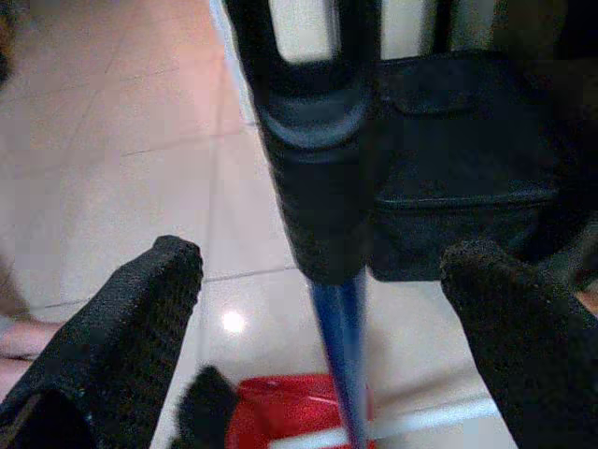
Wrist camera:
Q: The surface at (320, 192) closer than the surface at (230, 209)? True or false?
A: true
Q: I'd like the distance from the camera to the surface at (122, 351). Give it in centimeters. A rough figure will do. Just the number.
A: 6
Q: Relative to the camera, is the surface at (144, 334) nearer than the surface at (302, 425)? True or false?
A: true
